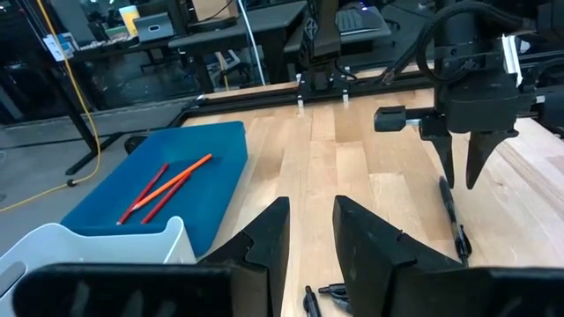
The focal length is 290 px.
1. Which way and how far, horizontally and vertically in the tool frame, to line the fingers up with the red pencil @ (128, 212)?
Left 255 millimetres, down 170 millimetres.
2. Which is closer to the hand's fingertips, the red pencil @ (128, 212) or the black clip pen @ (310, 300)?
The black clip pen.
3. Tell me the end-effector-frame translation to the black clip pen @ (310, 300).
Right 15 millimetres, down 165 millimetres, forward 116 millimetres.
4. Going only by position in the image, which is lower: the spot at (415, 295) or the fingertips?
The spot at (415, 295).
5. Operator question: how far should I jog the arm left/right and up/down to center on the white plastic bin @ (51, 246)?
Left 281 millimetres, down 149 millimetres.
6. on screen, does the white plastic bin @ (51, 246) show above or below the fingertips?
Below.
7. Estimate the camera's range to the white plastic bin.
About 328 millimetres.
